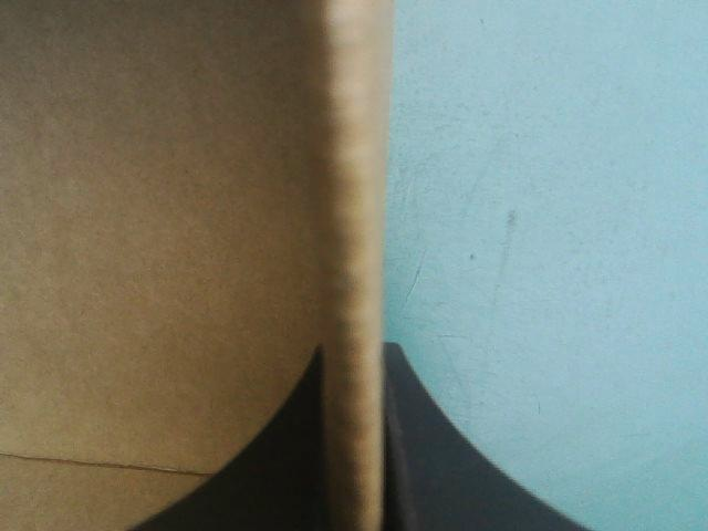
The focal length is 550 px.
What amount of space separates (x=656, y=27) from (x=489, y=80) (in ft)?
0.394

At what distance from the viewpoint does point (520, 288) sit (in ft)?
1.183

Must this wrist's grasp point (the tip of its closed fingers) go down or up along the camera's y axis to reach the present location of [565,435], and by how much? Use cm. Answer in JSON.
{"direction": "down", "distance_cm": 9.0}

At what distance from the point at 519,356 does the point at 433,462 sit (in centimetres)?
29.8

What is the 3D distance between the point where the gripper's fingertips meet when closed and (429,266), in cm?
25.0

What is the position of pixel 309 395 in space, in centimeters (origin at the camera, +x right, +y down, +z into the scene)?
(-0.7, 2.7, 9.4)

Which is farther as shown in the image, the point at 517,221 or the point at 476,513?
the point at 517,221

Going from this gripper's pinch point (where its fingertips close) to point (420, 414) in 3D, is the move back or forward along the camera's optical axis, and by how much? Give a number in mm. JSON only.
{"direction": "back", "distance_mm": 32}

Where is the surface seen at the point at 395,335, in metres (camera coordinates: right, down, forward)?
(0.028, 0.063, 0.360)

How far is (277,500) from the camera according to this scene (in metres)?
0.064

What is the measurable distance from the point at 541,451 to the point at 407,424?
0.974 feet

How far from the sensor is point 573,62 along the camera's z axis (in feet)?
1.260

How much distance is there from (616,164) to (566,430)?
0.178m

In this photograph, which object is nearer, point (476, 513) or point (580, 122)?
point (476, 513)

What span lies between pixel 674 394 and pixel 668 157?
0.154 meters

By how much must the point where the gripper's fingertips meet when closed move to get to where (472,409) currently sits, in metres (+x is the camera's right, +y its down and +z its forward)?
(0.075, 0.076, 0.227)

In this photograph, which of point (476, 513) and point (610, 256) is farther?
point (610, 256)

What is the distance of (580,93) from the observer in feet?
1.247

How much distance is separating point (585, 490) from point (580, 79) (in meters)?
0.269

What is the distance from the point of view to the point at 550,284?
1.180 ft

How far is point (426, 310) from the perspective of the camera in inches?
14.24

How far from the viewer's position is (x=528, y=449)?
34.3cm

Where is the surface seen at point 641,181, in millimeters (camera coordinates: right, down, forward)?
(192, -39, 367)

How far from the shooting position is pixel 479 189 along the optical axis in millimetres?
373

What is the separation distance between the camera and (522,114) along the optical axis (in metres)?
0.380
